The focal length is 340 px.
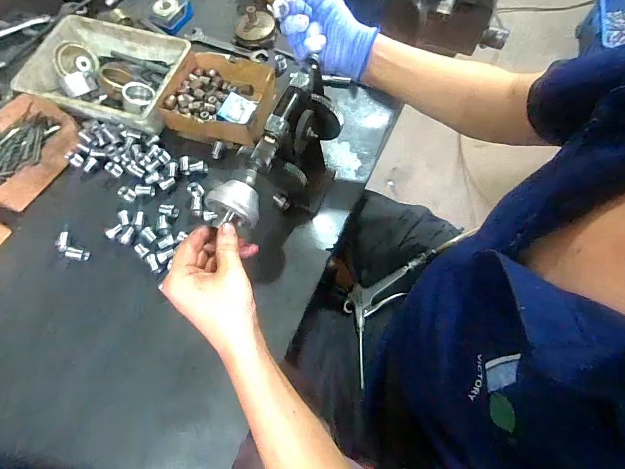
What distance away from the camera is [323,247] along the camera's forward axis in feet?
1.594

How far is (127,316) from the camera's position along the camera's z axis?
0.462m

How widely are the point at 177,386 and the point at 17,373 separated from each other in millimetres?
198

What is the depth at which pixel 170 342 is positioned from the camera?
0.449 meters

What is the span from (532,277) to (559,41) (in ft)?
5.916

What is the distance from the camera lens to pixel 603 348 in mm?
148

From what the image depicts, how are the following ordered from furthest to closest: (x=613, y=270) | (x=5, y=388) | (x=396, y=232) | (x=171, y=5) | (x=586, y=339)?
1. (x=171, y=5)
2. (x=396, y=232)
3. (x=5, y=388)
4. (x=613, y=270)
5. (x=586, y=339)

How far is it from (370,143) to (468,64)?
18.4 centimetres

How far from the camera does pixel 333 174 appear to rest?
53.3 centimetres

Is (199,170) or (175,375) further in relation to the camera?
(199,170)

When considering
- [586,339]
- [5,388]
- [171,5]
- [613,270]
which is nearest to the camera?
[586,339]

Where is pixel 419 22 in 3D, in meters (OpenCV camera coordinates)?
(0.177, -0.350, 0.560)

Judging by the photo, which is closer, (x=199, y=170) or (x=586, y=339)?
(x=586, y=339)

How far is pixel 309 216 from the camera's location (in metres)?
0.502

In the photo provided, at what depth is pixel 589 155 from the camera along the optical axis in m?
0.196

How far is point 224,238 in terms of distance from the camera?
31.0 cm

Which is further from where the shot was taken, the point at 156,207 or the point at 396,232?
the point at 396,232

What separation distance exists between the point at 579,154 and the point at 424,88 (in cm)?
26.6

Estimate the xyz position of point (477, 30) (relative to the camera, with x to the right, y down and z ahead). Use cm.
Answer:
(27.2, -33.7, 56.0)

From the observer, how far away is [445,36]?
57.4 cm

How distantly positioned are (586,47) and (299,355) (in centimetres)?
164.6

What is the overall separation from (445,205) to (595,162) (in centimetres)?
106.4

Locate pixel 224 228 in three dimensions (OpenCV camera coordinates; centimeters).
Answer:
(-8.2, -0.5, 31.6)
